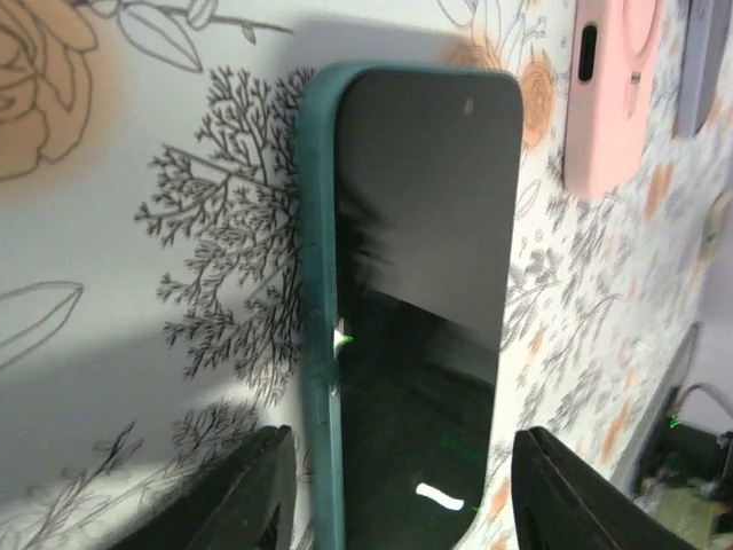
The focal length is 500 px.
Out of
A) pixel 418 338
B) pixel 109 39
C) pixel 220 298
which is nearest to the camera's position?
pixel 109 39

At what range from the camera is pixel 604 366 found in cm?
31.4

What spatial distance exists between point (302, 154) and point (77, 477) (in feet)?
0.19

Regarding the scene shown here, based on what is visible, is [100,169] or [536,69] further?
[536,69]

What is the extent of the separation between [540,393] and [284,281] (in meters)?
0.17

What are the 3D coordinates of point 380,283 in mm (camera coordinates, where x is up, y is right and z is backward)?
(-2, 3, -99)

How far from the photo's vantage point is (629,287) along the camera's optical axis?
32.6cm

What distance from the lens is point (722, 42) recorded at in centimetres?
33.5

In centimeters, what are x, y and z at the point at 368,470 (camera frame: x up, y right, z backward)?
(-4.4, 0.1, -11.2)

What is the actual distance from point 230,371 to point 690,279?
0.67 metres

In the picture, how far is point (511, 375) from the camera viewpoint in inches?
7.50

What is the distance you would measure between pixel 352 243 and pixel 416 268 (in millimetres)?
22

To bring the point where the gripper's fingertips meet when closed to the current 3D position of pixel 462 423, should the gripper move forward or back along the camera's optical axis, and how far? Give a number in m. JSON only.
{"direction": "forward", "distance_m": 0.050}

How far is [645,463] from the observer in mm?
553

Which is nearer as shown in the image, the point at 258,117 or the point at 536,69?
the point at 258,117

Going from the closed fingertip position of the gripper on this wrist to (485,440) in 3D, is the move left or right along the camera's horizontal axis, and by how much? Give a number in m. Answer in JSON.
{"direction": "right", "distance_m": 0.032}

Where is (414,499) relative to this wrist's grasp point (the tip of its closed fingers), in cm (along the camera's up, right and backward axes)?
(-2.6, 0.5, -3.7)

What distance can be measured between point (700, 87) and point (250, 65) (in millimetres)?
349

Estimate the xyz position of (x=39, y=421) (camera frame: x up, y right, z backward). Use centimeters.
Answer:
(-1.9, -4.2, -6.6)

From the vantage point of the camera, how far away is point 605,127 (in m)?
0.18

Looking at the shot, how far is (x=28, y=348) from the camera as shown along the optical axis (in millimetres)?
64

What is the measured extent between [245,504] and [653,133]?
0.32m

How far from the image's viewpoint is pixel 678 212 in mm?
421

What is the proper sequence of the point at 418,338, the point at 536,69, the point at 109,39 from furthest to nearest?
the point at 536,69 → the point at 418,338 → the point at 109,39

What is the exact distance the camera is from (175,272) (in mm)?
76

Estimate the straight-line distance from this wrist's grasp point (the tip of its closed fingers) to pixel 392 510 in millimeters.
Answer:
39

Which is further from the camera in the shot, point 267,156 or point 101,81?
point 267,156
